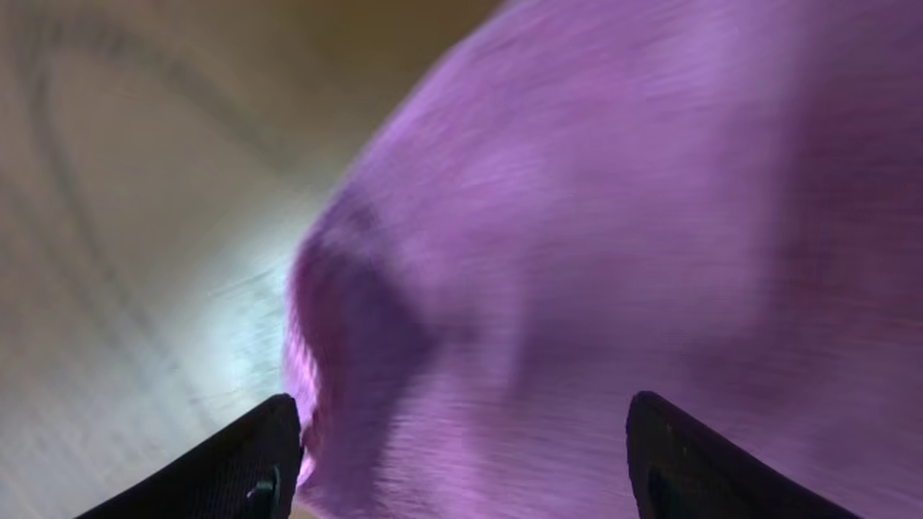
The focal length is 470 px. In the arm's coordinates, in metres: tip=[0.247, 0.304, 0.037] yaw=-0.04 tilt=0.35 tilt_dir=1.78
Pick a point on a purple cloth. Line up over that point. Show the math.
Purple cloth: pixel (620, 224)
Going straight down, the gripper lands at: (471, 359)
Offset right in the image ~ 0.041 m
Offset up in the image ~ 0.041 m
Image right, in the arm's axes = (cos(yaw), sin(yaw)) = (cos(-0.04), sin(-0.04)) = (0.999, -0.040)
Image up, in the arm's axes = (-sin(yaw), cos(yaw)) = (0.040, 0.999)
Move = offset right * image right + offset up * image up = 0.041 * (0.999, -0.040) + 0.041 * (0.040, 0.999) = (0.043, 0.039) m
New position = tip + move = (0.247, 0.304) + (0.043, 0.039) = (0.290, 0.343) m
Distance to move = sqrt(0.043**2 + 0.039**2) = 0.058 m
Lined up before moving (within 0.02 m)? 0.058 >= 0.02, so no
